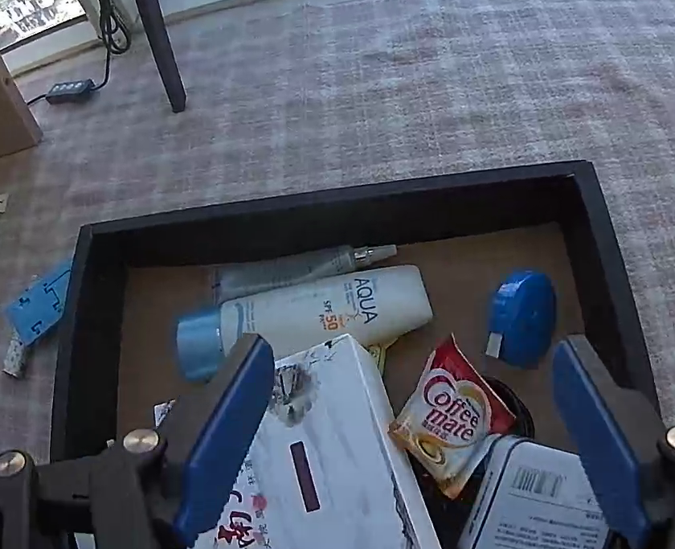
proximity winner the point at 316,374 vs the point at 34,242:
The point at 316,374.
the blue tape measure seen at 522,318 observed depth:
23.5 centimeters.
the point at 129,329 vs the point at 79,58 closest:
The point at 129,329.
